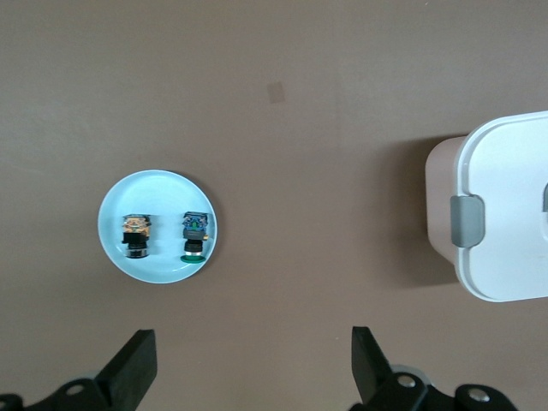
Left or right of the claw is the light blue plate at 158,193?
Left.
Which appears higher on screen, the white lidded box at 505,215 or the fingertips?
The white lidded box at 505,215.
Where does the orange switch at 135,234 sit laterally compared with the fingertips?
20.8 cm to the left.
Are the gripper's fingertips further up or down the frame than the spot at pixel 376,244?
Down.
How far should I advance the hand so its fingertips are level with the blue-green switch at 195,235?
Around 35.3 cm.
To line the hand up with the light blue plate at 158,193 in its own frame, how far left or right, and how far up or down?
18.0 cm to the left, then 5.5 cm up.
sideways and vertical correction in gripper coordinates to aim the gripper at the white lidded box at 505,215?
28.7 cm to the right, then 3.4 cm up.
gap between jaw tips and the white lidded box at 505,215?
Around 37.5 cm.
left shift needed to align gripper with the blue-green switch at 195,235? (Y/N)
Y.
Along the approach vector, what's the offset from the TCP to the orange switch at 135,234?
Around 34.7 cm.
